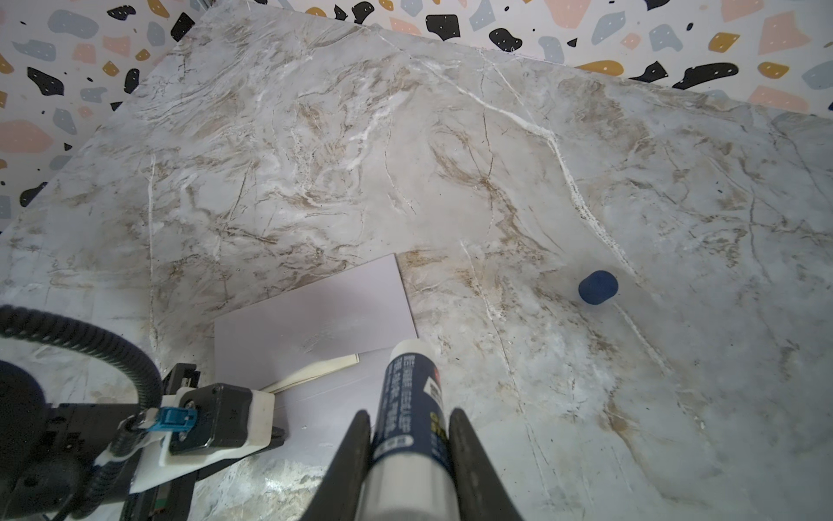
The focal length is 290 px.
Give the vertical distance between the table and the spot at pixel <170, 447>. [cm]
13.5
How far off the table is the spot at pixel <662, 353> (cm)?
0.0
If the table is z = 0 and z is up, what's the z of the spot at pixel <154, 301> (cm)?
0.0
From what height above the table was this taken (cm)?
30.4
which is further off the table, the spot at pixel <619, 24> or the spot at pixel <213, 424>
spot at pixel <213, 424>
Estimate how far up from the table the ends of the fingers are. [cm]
19.9
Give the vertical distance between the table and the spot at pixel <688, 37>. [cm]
3.6
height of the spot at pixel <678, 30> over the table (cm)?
4.1
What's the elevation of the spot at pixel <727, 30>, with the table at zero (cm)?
4.8
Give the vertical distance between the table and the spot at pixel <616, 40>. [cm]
2.1
